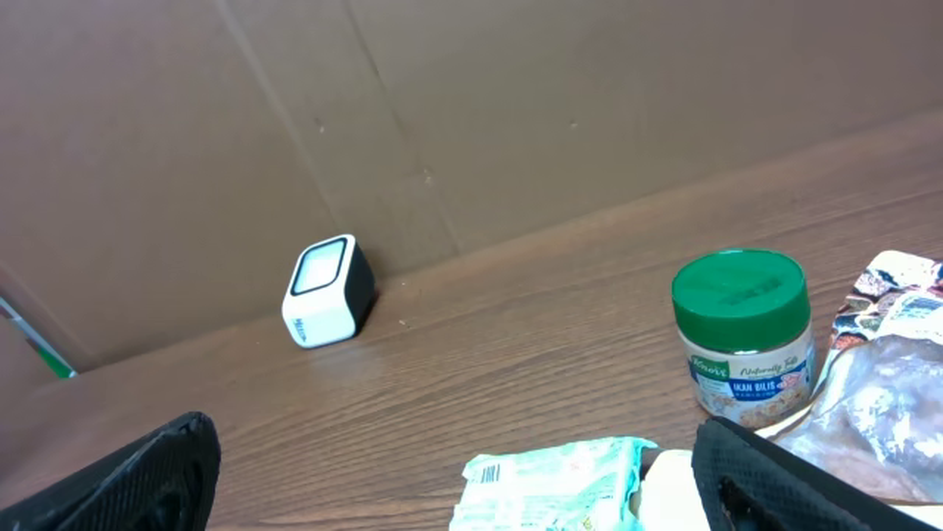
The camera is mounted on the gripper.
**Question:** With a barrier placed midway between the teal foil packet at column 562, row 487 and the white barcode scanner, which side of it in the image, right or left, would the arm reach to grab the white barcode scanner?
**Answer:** left

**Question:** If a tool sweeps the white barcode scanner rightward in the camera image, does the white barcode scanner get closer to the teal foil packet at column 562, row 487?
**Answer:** yes

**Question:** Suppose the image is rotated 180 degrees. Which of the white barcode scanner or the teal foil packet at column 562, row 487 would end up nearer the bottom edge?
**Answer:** the white barcode scanner

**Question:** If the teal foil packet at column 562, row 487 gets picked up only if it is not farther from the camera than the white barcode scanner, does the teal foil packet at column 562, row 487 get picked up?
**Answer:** yes

